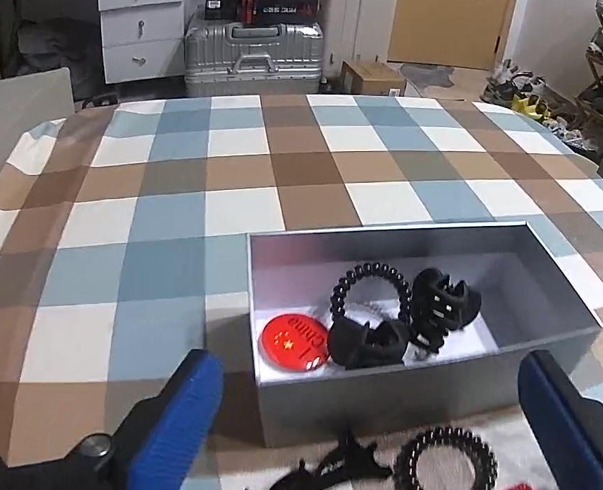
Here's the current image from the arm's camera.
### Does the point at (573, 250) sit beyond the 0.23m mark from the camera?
yes

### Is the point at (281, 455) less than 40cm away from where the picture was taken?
yes

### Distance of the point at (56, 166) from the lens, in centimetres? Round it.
approx. 41cm

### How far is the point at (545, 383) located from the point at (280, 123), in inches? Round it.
approx. 18in

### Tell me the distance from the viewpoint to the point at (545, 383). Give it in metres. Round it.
approx. 0.09m

